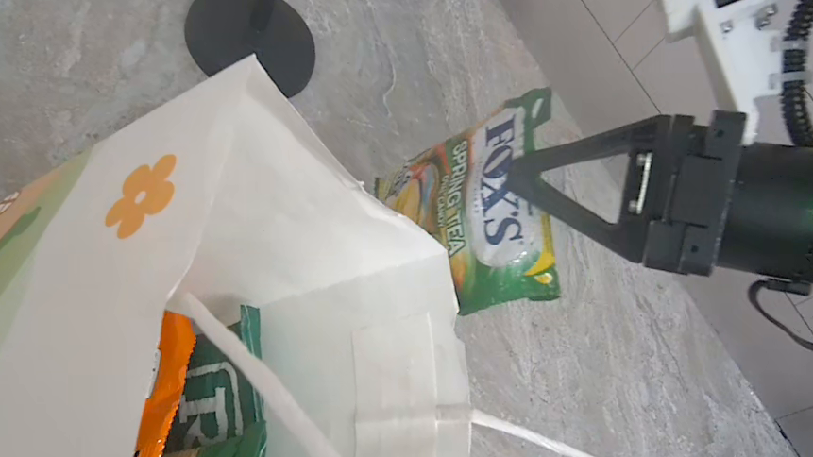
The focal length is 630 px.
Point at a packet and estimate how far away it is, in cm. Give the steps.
Position in the image: (447, 189)
Edges: (457, 135), (555, 297)
Apparent size = √((555 − 457)² + (297 − 135)²) = 189 px
Real size ≈ 10.9 cm
Depth = focal length × real size / apparent size = 630 × 10.9 / 189 = 36.3 cm
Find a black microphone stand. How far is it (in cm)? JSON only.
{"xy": [240, 20], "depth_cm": 54.5}
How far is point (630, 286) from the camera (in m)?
0.630
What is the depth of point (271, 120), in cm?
16.7
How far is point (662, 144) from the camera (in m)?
0.287
